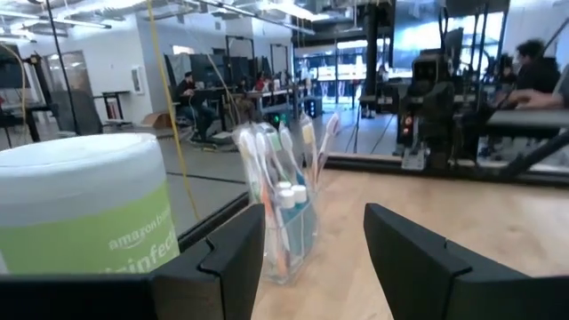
Question: camera to the spot at pixel x=413, y=70 distance pls
(in cm) Just the number.
Answer: 56.7

Question: When you look at this picture and think about how far things are from the camera, which would you say is nearer, the spot at pixel x=206, y=100 or the spot at pixel x=450, y=228?
Answer: spot at pixel x=450, y=228

Question: I'd like the distance from the camera to the spot at pixel x=34, y=28. (in cm) Just the number.
Answer: 458.6

